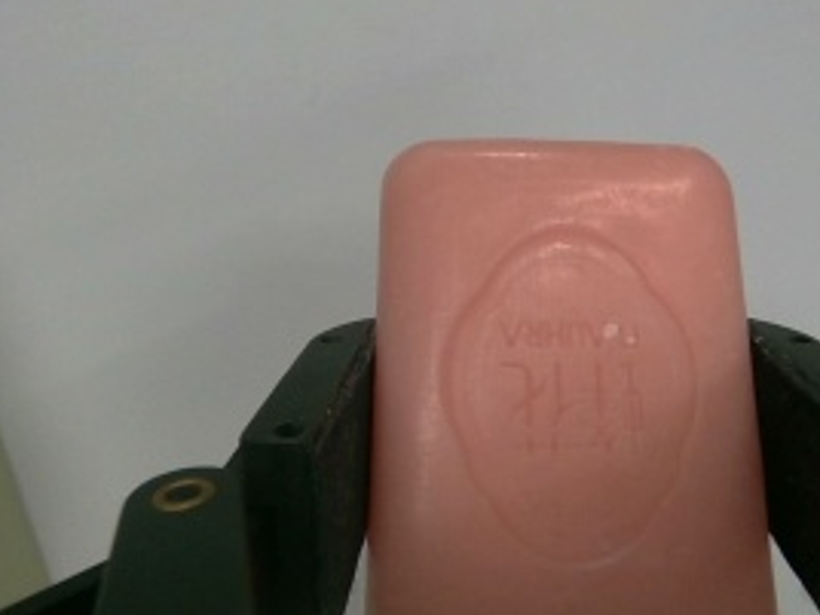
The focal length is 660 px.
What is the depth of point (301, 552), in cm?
6.7
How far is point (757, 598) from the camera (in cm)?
7.5
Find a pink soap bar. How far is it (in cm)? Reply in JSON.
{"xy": [570, 552], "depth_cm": 7.3}
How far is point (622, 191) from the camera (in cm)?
8.2
